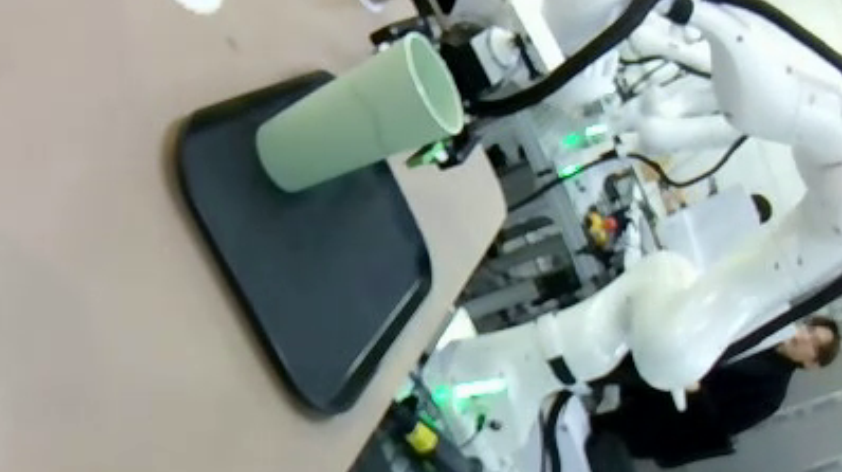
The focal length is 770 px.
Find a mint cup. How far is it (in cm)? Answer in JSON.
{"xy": [396, 104], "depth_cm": 56.8}
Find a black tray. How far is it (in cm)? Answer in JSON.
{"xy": [326, 263], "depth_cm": 68.1}
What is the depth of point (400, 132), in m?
0.58
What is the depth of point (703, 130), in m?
2.29
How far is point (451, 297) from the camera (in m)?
0.91
